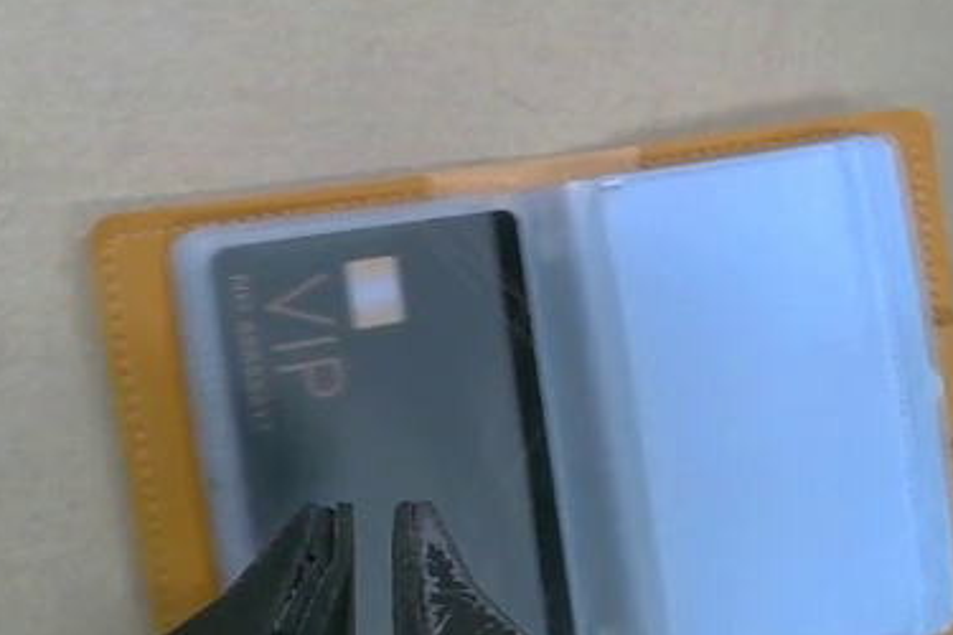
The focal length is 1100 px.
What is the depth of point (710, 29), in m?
0.213
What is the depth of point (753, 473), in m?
0.196
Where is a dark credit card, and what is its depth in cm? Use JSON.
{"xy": [377, 316], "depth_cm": 17.8}
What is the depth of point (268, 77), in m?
0.182
